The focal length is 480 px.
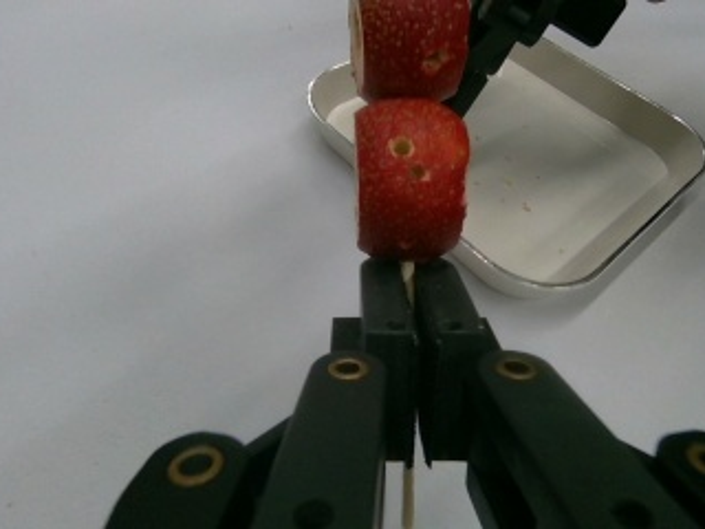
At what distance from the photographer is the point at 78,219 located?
0.608 feet

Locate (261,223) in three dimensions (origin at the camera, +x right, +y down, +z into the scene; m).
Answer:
(-0.037, -0.016, 0.193)

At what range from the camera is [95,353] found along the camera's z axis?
0.155 m

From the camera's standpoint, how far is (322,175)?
0.696 ft

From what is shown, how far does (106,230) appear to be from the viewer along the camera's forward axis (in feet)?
0.602

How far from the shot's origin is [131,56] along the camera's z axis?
0.250 meters

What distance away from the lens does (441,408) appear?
0.251 ft

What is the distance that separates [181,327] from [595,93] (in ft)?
0.781

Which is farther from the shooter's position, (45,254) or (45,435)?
(45,254)

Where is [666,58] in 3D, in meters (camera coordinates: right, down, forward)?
(0.204, -0.134, 0.308)

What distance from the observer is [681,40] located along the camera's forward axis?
0.323 meters

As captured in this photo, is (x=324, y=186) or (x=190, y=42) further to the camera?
(x=190, y=42)

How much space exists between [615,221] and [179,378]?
18.9 cm

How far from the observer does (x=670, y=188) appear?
22.3 centimetres

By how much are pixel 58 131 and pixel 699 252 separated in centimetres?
28.9

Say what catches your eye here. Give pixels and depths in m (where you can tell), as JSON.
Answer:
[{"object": "thin wooden skewer", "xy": [406, 499]}, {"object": "tray", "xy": [571, 166], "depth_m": 0.228}]

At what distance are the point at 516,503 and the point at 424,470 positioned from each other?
81 mm

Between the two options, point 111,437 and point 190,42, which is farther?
point 190,42
